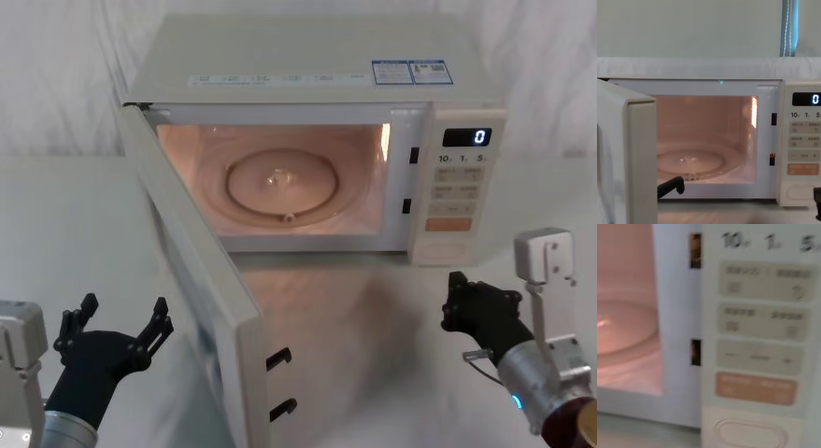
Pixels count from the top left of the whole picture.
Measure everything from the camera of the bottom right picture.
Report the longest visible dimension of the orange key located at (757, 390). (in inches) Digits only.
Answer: 2.3
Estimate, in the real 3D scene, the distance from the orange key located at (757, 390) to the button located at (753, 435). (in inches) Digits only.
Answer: 1.7
